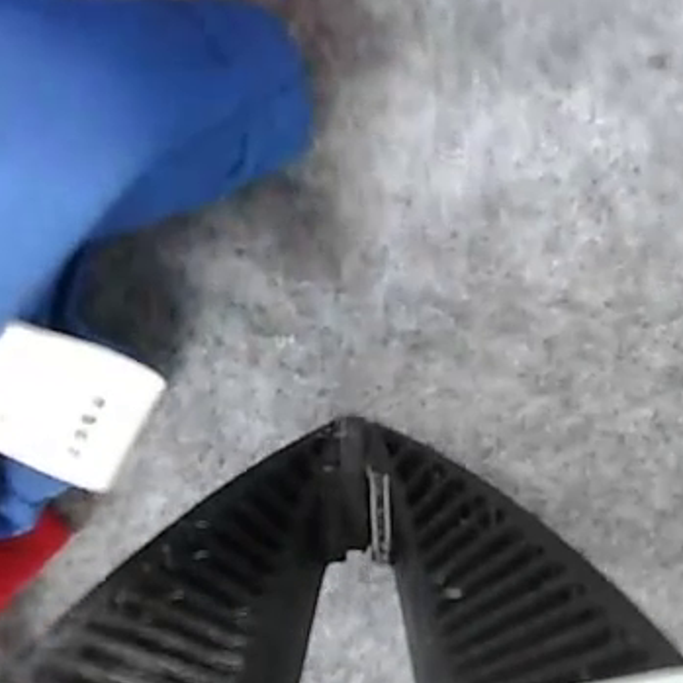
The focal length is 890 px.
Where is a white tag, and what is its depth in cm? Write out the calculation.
Position in the image: (55, 402)
Edge pixels: (25, 465), (81, 340)
Apparent size = √((81 − 25)² + (465 − 340)²) = 137 px
Actual size ≈ 1.3 cm
Distance = focal length × actual size / apparent size = 890 × 1.3 / 137 = 8.4 cm
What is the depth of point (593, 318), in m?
0.114
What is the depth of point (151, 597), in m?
0.091
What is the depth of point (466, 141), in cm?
11.0
